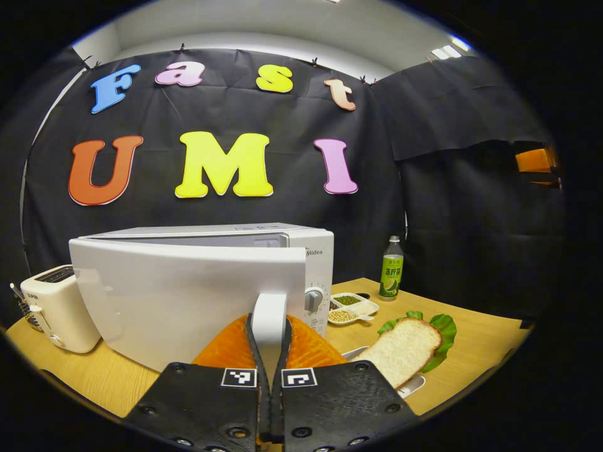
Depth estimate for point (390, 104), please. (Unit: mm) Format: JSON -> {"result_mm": 959}
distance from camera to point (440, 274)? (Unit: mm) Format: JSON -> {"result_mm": 819}
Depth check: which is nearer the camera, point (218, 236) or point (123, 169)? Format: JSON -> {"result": "point (218, 236)"}
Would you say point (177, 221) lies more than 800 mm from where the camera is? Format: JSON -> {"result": false}
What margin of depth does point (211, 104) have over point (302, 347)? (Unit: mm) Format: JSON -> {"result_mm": 540}
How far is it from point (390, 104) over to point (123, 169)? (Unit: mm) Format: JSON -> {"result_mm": 1449}
